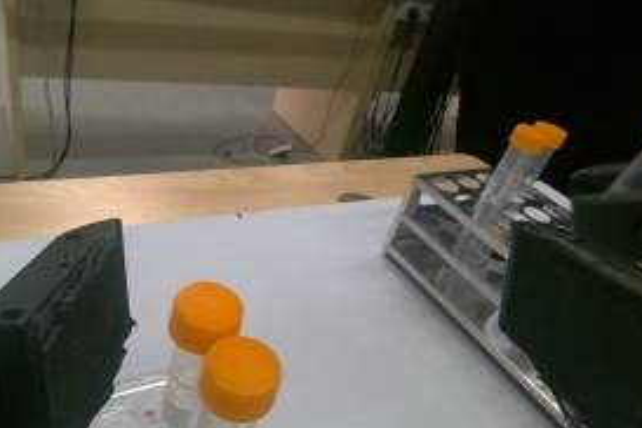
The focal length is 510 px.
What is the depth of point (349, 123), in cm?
184.5
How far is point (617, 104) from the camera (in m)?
1.049
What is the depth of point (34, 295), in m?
0.070
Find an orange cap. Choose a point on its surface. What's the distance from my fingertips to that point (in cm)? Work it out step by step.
Where the fingertips would meet: pixel (308, 251), depth ≈ 11.2 cm
Orange cap: pixel (241, 375), depth ≈ 13.0 cm
Forward = object depth - fingertip depth = 13.0 - 11.2 = 1.8 cm
Right of the fingertips ≈ -1.5 cm
Down from the fingertips ≈ 3.2 cm
Straight-line distance = √(forward² + right² + down²) = √(1.8² + (-1.5)² + 3.2²) = 4.0 cm
